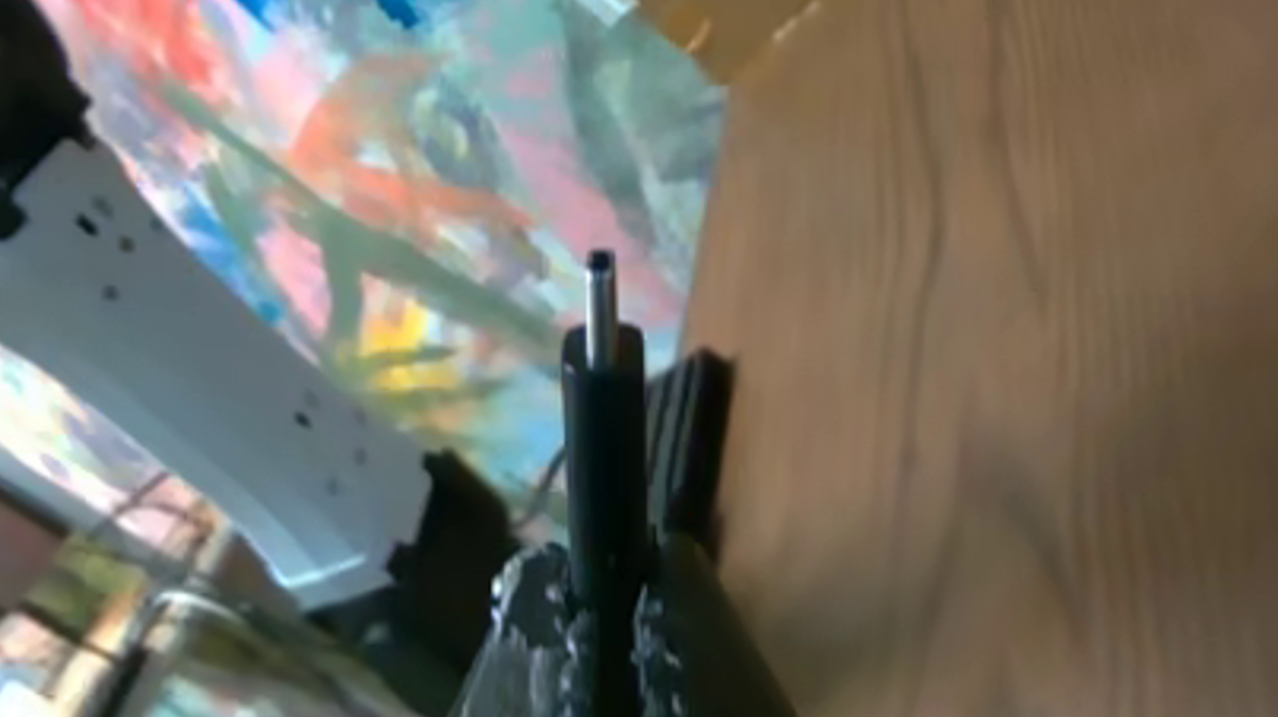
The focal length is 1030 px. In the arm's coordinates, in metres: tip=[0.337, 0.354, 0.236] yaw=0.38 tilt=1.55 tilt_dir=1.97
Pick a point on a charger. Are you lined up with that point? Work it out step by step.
Charger: pixel (594, 394)
Spot straight below the gripper: below the image
Gap right in the image: about 0.018 m
Gap up in the image: about 0.004 m
Image right, in the arm's axes = (cos(yaw), sin(yaw)) = (cos(0.38), sin(0.38)) = (0.929, 0.371)
Image up, in the arm's axes = (-sin(yaw), cos(yaw)) = (-0.371, 0.929)
Move = gap right * image right + gap up * image up = 0.018 * (0.929, 0.371) + 0.004 * (-0.371, 0.929) = (0.015, 0.010) m
Goal = tip + move = (0.337, 0.354) + (0.015, 0.010) = (0.352, 0.364) m
Length of the move = sqrt(0.015^2 + 0.010^2) = 0.018 m
Lined up (within 0.02 m)? 0.018 < 0.02, so yes
